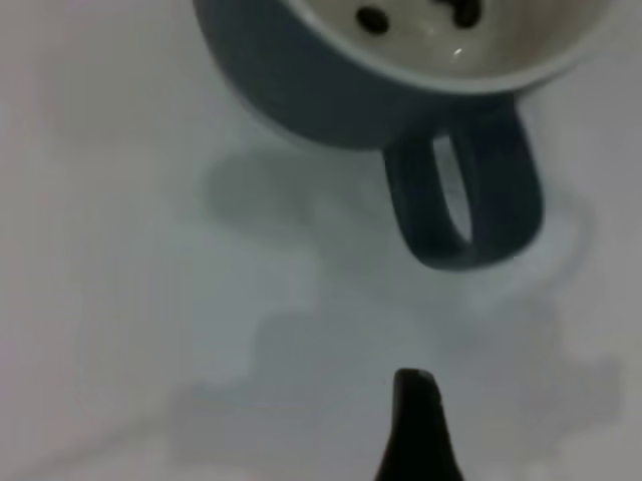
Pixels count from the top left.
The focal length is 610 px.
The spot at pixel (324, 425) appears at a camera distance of 20.8 centimeters.
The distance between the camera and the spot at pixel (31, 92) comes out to 18.4 centimeters.
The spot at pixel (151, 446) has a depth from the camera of 19.7 centimeters.
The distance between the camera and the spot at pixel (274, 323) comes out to 20.2 centimeters.
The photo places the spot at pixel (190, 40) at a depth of 19.2 centimeters.
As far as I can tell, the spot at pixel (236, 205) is 19.7 centimeters from the camera.
